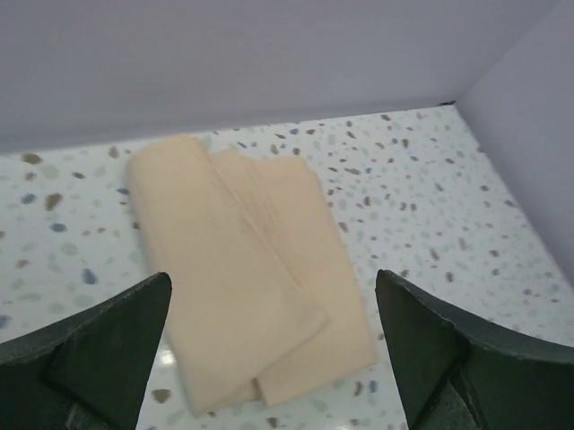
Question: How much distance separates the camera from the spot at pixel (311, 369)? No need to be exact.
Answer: Its depth is about 0.42 m.

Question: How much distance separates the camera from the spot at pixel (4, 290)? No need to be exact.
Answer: Its depth is about 0.37 m.

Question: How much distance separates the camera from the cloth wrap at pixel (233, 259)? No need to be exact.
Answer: Its depth is about 0.44 m.

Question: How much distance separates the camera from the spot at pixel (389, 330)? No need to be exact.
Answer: Its depth is about 0.13 m.

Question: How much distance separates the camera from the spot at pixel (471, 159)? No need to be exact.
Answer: Its depth is about 0.75 m.

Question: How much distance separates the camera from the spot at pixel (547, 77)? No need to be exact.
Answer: Its depth is about 0.67 m.

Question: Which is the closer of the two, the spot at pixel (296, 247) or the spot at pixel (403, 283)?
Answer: The spot at pixel (403, 283) is nearer the lens.

